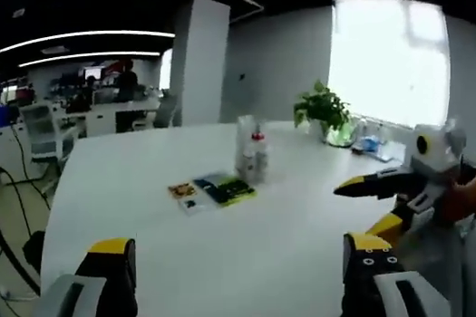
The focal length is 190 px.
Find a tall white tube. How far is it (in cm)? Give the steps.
Position in the image: (244, 146)
Edges: (242, 177), (246, 115)
Apparent span = √((246 - 242)² + (177 - 115)²) = 62 px
Physical span ≈ 17.0 cm
Depth = focal length · physical span / apparent span = 190 · 17.0 / 62 = 52.1 cm
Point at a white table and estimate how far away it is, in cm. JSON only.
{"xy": [219, 240], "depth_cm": 31.7}
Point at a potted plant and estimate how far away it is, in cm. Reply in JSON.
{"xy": [321, 110], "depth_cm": 112.8}
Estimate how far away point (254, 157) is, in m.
0.52
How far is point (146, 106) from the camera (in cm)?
236.6
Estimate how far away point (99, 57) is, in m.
4.04
